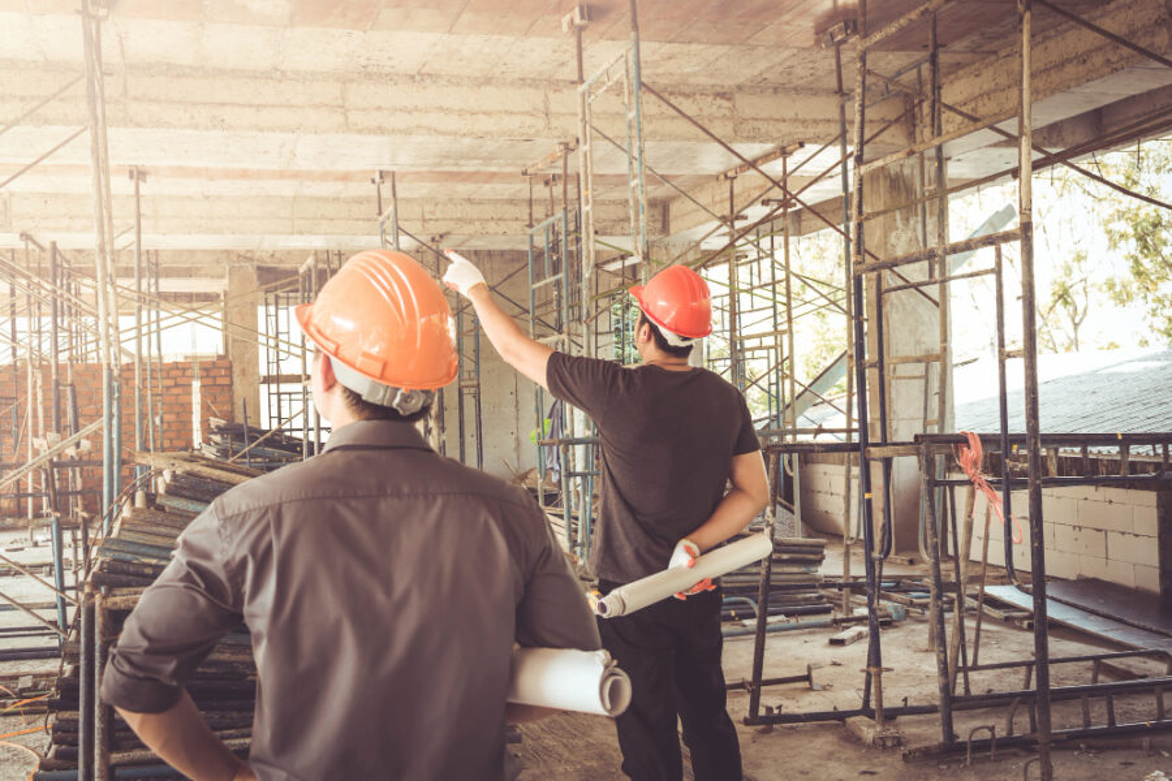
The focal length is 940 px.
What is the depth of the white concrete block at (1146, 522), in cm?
764.5
